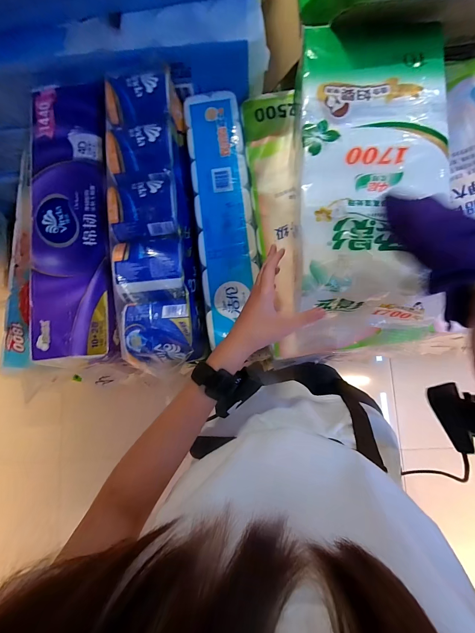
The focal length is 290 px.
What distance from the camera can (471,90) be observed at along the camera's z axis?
1.692 feet

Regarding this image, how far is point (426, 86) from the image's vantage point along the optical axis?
1.301 ft

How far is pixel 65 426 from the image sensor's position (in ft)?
4.714

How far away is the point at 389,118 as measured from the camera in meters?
0.398

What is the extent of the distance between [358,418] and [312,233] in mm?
279

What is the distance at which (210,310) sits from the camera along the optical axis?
485mm

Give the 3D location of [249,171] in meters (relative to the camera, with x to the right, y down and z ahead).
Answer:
(0.023, -0.270, 0.534)

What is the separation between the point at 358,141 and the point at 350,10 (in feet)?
0.649

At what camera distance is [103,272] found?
46.8cm

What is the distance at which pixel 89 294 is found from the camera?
0.463m

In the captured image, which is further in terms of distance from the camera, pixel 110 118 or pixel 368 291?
pixel 110 118

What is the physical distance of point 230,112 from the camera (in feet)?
1.731

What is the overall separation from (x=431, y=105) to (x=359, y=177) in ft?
0.473

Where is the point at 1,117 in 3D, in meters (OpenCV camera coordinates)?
(-0.495, -0.416, 0.603)

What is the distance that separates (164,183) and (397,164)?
1.090 ft

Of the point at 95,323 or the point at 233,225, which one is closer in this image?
the point at 95,323

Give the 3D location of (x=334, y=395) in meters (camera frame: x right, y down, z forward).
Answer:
(0.168, 0.137, 0.499)

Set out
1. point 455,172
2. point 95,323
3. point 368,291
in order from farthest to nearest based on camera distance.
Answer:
point 455,172 → point 95,323 → point 368,291

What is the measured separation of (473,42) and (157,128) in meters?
0.595

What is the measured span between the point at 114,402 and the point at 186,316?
133.4 cm

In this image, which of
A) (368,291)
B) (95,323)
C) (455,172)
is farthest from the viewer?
(455,172)

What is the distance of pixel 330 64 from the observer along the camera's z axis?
0.412m

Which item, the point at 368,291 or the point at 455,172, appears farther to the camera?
the point at 455,172
